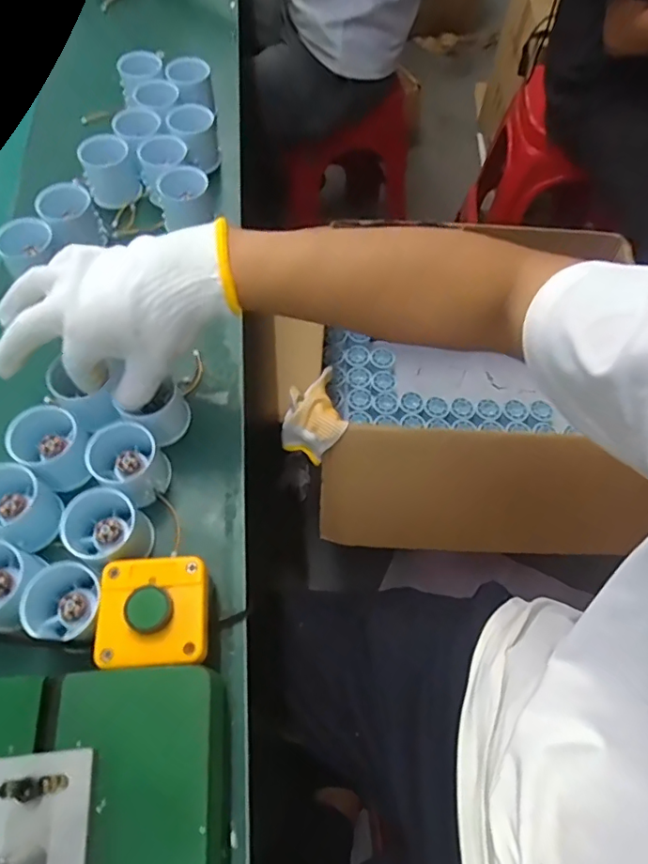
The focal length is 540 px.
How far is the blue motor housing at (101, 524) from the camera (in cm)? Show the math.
Edge pixels: (58, 530), (154, 530)
True size ≈ 7.2 cm
Size in the image = 154 − 58 = 96 px
Depth = focal length × true size / size in the image = 540 × 7.2 / 96 = 40.5 cm
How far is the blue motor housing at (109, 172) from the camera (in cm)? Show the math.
Edge pixels: (97, 134), (123, 208)
True size ≈ 8.5 cm
Size in the image = √((123 − 97)² + (208 − 134)²) = 78 px
Depth = focal length × true size / size in the image = 540 × 8.5 / 78 = 58.8 cm
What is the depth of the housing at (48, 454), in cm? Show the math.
Edge pixels: (57, 405), (57, 493)
True size ≈ 7.0 cm
Size in the image = 493 − 405 = 88 px
Depth = focal length × true size / size in the image = 540 × 7.0 / 88 = 43.0 cm
